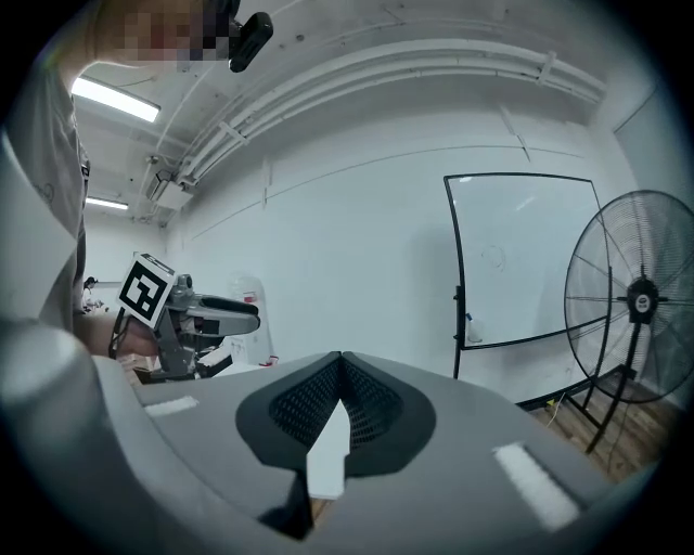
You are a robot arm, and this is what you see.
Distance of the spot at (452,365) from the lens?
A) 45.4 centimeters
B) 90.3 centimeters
B
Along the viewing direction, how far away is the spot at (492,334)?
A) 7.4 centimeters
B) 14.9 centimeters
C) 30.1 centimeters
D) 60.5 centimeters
D
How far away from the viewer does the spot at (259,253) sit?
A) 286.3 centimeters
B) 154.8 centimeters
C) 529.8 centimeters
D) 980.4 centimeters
B
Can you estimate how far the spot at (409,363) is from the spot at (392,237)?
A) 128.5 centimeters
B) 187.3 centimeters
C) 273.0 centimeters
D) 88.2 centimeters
D
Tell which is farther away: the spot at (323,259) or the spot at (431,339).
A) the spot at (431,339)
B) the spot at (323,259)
B
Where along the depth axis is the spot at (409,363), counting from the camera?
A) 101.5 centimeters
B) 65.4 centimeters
A
